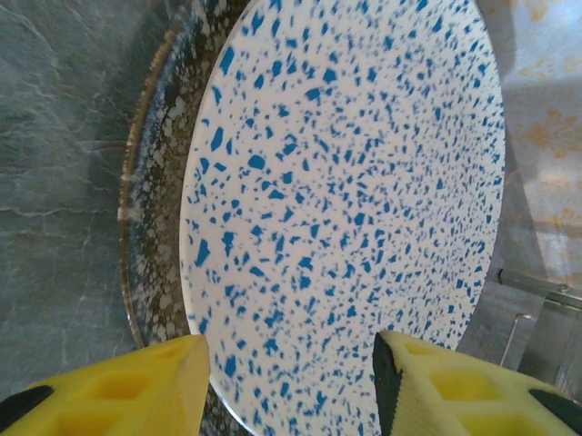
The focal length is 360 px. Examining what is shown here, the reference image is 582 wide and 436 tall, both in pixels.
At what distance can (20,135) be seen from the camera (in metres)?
0.103

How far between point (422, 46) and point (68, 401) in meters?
0.202

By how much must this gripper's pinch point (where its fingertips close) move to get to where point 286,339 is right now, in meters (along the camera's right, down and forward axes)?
(-0.001, 0.017, 0.059)

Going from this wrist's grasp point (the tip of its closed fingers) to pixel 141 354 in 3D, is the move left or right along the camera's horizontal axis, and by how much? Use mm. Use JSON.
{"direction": "left", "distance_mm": 33}

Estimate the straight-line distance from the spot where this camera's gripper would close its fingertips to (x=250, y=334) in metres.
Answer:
0.048

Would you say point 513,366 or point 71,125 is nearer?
point 71,125

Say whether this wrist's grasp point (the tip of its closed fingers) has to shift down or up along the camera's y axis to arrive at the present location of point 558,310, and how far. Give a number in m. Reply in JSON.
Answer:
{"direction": "down", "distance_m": 0.054}

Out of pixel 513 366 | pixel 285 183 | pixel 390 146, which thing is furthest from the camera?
pixel 513 366

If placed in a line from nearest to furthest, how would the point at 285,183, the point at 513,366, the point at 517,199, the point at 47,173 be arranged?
the point at 47,173, the point at 285,183, the point at 513,366, the point at 517,199

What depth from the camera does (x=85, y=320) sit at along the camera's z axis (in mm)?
123

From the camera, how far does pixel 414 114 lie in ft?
0.622

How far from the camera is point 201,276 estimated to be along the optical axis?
11.5 cm

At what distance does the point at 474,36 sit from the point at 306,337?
0.636 ft

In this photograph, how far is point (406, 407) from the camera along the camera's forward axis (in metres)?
0.067

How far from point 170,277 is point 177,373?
57mm

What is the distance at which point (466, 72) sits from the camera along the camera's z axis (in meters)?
0.213

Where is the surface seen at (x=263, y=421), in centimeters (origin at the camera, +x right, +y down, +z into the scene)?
(-1.0, 8.4, 14.6)

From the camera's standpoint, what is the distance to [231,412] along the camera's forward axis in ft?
0.435

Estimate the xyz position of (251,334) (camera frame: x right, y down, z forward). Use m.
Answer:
(-0.014, 0.045, 0.138)

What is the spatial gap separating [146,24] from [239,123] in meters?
0.048

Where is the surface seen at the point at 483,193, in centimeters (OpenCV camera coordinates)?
(14.1, -1.9, 25.5)

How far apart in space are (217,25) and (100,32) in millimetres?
37

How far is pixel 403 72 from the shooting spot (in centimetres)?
17.7

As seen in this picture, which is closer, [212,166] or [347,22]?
[212,166]

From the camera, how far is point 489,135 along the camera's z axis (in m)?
0.243

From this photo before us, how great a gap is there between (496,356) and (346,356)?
0.276 m

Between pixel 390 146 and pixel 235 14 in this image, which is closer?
pixel 235 14
